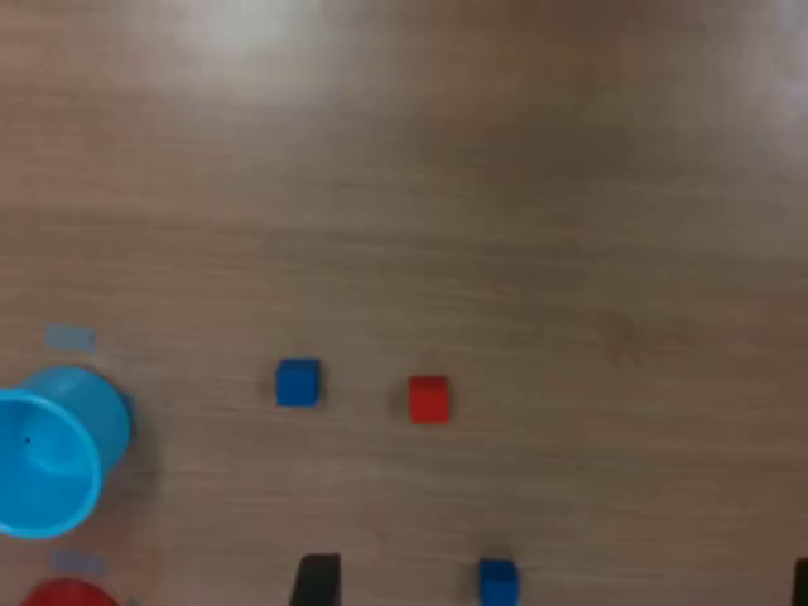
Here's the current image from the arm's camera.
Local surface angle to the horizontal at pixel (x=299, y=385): 9 deg
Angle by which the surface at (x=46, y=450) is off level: 3 deg
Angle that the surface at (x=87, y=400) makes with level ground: 84 deg
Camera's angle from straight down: 14 deg
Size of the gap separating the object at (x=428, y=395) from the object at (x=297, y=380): 61 mm
